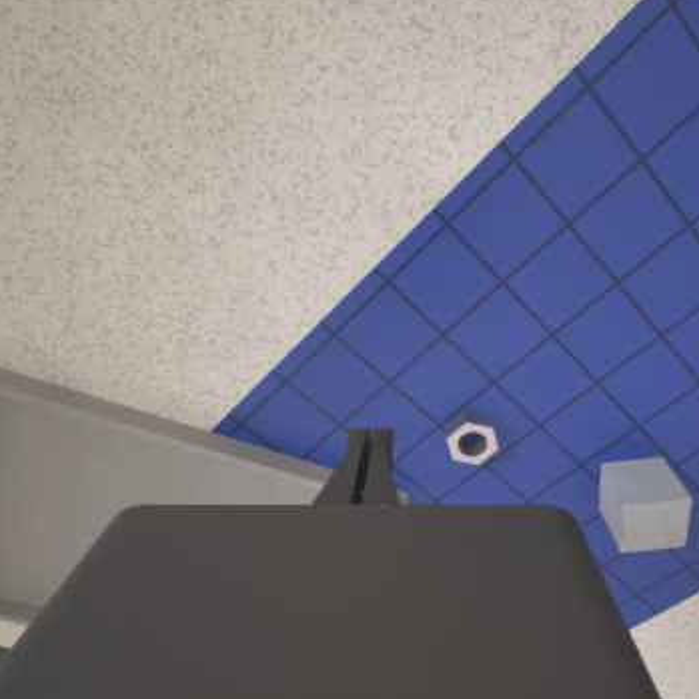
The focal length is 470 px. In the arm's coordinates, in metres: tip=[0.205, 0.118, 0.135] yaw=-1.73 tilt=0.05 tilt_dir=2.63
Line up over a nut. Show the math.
Nut: at (471, 447)
Going straight down, the gripper lands at: (385, 328)
Gap right in the image ≈ 0.050 m
Gap up in the image ≈ -0.070 m
Image right, in the arm's axes = (cos(yaw), sin(yaw)) = (cos(-1.73), sin(-1.73)) = (-0.159, -0.987)
Image up, in the arm's axes = (-sin(yaw), cos(yaw)) = (0.987, -0.159)
Move = gap right × image right + gap up × image up = 0.050 × (-0.159, -0.987) + (-0.070) × (0.987, -0.159) = (-0.077, -0.038) m
Target = tip + move = (0.205, 0.118) + (-0.077, -0.038) = (0.128, 0.080) m
Length of the move = √((-0.077)² + (-0.038)²) = 0.086 m
Lined up already (within 0.02 m)? 0.086 ≥ 0.02, so no
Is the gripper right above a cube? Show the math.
Cube: at (643, 505)
Going straight down, the gripper lands at: (385, 328)
Gap right in the image ≈ 0.139 m
Gap up in the image ≈ -0.084 m
Image right, in the arm's axes = (cos(yaw), sin(yaw)) = (cos(-1.73), sin(-1.73)) = (-0.159, -0.987)
Image up, in the arm's axes = (-sin(yaw), cos(yaw)) = (0.987, -0.159)
Move = gap right × image right + gap up × image up = 0.139 × (-0.159, -0.987) + (-0.084) × (0.987, -0.159) = (-0.105, -0.124) m
Target = tip + move = (0.205, 0.118) + (-0.105, -0.124) = (0.100, -0.006) m
Length of the move = √((-0.105)² + (-0.124)²) = 0.162 m
Lined up (within 0.02 m)? 0.162 ≥ 0.02, so no
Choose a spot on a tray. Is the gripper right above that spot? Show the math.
Tray: at (79, 481)
Going straight down, the gripper lands at: (385, 328)
Gap right in the image ≈ -0.185 m
Gap up in the image ≈ -0.103 m
Image right, in the arm's axes = (cos(yaw), sin(yaw)) = (cos(-1.73), sin(-1.73)) = (-0.159, -0.987)
Image up, in the arm's axes = (-sin(yaw), cos(yaw)) = (0.987, -0.159)
Move = gap right × image right + gap up × image up = -0.185 × (-0.159, -0.987) + (-0.103) × (0.987, -0.159) = (-0.072, 0.199) m
Target = tip + move = (0.205, 0.118) + (-0.072, 0.199) = (0.133, 0.317) m
Length of the move = √((-0.072)² + 0.199²) = 0.212 m
Lined up (within 0.02 m)? 0.212 ≥ 0.02, so no
